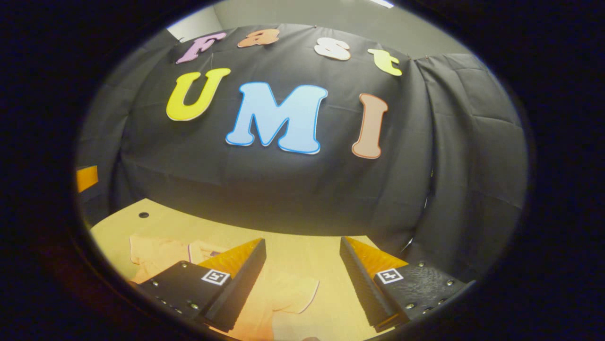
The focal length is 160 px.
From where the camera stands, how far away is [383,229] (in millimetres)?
610

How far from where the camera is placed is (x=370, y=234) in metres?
0.614

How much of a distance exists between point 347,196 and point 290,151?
29.6cm

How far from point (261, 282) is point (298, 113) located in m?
0.616

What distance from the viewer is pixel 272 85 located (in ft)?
1.631

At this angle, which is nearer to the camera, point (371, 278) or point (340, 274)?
point (371, 278)

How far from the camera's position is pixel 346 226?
1.965ft

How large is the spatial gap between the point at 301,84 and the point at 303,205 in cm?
54.3

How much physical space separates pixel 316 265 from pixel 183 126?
782 mm

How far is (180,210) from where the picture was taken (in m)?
0.494

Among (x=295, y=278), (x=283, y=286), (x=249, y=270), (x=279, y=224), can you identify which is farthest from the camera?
(x=279, y=224)

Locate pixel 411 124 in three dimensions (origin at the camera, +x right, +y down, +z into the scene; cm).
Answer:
(53.2, -27.5, 56.4)

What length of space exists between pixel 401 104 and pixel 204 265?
86.5 cm

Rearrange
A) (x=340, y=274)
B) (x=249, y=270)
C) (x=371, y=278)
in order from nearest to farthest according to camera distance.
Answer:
(x=371, y=278)
(x=249, y=270)
(x=340, y=274)

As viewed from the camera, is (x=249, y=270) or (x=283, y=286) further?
(x=283, y=286)

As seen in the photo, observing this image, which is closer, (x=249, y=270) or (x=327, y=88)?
(x=249, y=270)

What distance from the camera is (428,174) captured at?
599 millimetres

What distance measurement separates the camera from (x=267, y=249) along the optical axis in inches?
17.07

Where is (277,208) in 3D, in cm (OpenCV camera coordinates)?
(-9.8, 14.4, 54.8)

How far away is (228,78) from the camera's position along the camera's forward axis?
18.47 inches

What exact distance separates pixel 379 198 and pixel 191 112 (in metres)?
0.918

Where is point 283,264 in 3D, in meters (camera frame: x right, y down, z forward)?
(-0.060, 0.304, 0.376)

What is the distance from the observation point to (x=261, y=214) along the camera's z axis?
54.3 centimetres
